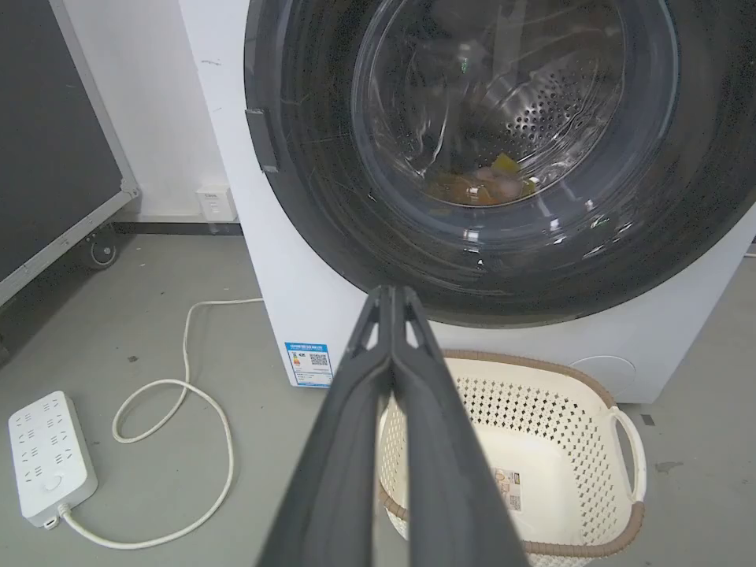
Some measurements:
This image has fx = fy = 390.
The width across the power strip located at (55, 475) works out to 0.111m.
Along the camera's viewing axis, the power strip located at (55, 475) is 0.564m out.
